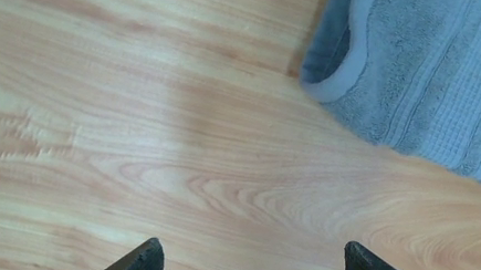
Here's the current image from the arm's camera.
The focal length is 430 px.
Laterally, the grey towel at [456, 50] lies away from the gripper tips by 0.121 meters right.
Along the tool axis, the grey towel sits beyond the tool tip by 0.152 meters.
